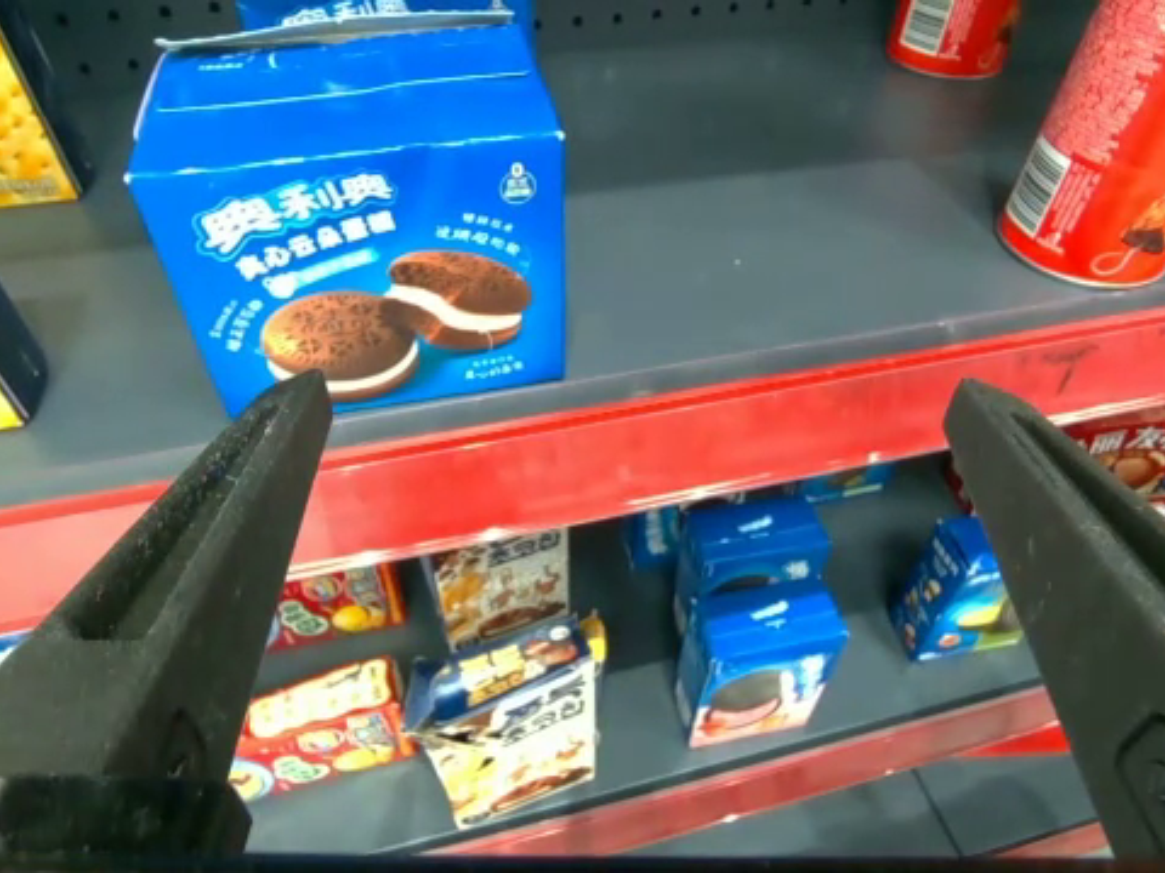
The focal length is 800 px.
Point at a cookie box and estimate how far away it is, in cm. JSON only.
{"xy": [765, 634], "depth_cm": 52.3}
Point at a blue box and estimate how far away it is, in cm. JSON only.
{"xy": [345, 173], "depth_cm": 20.4}
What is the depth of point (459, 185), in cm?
21.2
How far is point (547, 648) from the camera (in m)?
0.49
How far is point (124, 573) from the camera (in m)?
0.08
